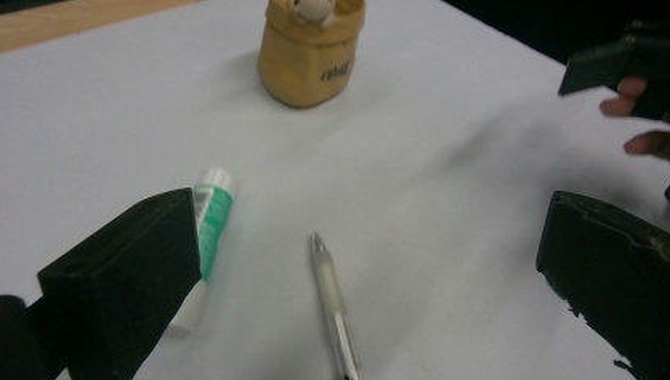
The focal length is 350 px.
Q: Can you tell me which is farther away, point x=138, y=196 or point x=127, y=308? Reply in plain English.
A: In terms of distance to the camera, between point x=138, y=196 and point x=127, y=308 the larger belongs to point x=138, y=196.
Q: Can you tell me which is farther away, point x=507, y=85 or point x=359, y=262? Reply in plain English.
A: In terms of distance to the camera, between point x=507, y=85 and point x=359, y=262 the larger belongs to point x=507, y=85.
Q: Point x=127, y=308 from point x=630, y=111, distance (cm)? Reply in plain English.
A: As the crow flies, point x=127, y=308 to point x=630, y=111 is 29.3 centimetres.
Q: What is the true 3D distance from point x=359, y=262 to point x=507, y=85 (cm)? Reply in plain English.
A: The distance from point x=359, y=262 to point x=507, y=85 is 27.6 centimetres.
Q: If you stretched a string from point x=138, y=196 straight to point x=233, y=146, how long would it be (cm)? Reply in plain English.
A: The vector from point x=138, y=196 to point x=233, y=146 has a length of 7.3 centimetres.
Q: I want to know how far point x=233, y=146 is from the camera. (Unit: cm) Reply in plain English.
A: Point x=233, y=146 lies at roughly 26.0 centimetres from the camera.
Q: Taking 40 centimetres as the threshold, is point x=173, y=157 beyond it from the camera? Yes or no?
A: No
